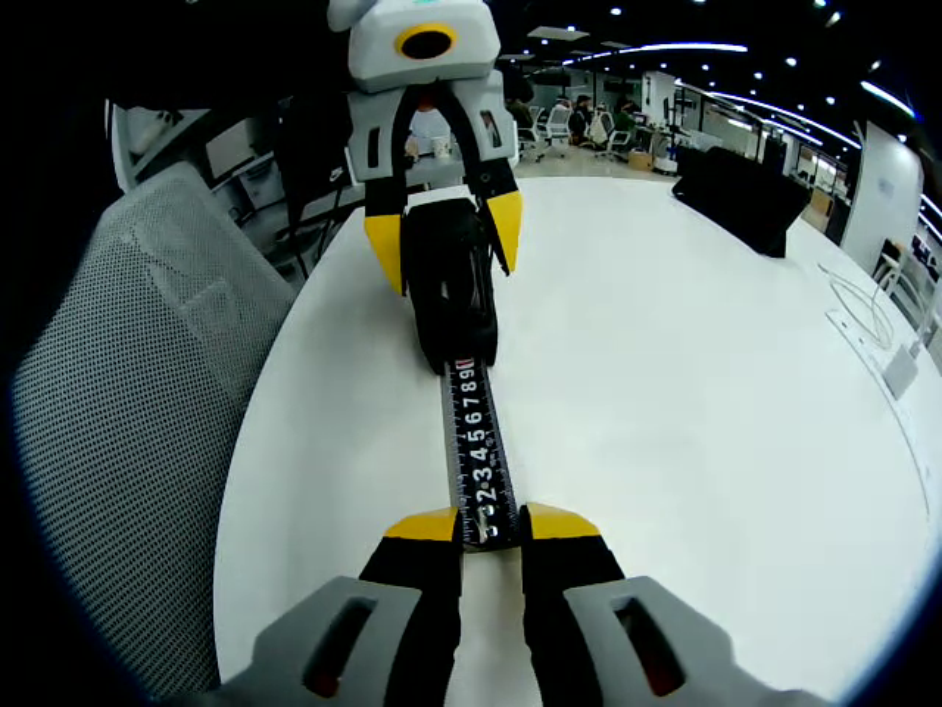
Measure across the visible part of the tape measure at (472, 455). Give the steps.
Real size ~ 2.5 cm
Edges: (449, 460), (504, 450)
Apparent size = sqrt((504 - 449)**2 + (460 - 450)**2) = 56 px
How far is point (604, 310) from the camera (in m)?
0.213
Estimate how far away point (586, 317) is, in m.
0.209
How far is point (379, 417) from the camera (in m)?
0.166
